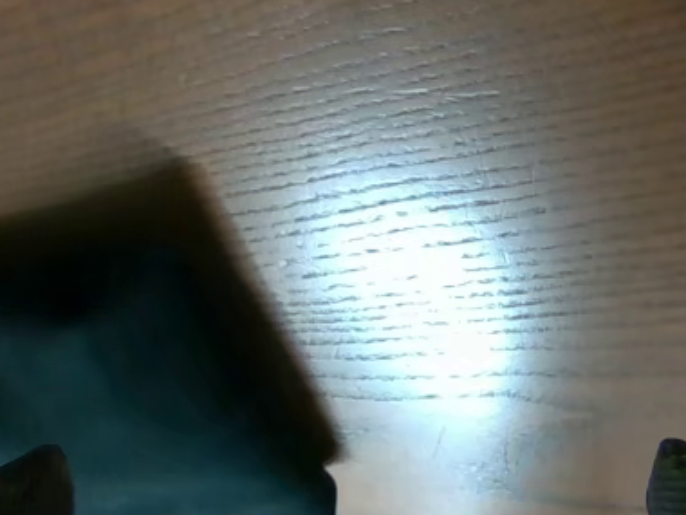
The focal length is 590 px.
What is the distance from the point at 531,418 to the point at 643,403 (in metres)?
0.038

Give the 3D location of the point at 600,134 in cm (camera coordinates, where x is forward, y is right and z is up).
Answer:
(15.5, 6.9, 3.3)

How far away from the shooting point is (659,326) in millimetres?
179

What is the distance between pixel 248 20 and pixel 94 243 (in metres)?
0.099

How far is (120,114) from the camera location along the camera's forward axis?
18.2 centimetres

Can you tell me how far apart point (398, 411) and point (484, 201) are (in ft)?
0.299

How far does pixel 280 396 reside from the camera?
229 mm

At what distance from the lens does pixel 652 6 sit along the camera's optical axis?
0.139 meters

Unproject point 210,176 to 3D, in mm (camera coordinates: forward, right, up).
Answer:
(187, -42, 25)

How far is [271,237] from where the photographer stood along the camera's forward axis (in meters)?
0.193

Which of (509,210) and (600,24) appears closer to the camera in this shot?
(600,24)

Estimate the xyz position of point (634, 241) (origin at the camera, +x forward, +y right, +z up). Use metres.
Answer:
(0.168, 0.085, 0.005)

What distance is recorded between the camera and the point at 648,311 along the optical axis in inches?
7.00

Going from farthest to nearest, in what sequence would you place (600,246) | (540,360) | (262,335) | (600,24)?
(262,335), (540,360), (600,246), (600,24)

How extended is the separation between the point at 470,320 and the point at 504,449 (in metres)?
0.060

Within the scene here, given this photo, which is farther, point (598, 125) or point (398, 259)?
point (398, 259)

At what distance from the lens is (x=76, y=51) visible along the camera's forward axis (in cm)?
17.5

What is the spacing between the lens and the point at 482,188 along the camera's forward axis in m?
0.170

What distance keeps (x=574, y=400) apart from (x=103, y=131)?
0.591 ft

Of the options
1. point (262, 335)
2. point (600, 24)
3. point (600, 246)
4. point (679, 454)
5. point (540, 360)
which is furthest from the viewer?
point (262, 335)

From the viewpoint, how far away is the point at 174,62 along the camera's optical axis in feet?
0.559

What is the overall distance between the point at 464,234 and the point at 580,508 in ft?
0.425

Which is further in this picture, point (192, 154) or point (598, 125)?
point (192, 154)
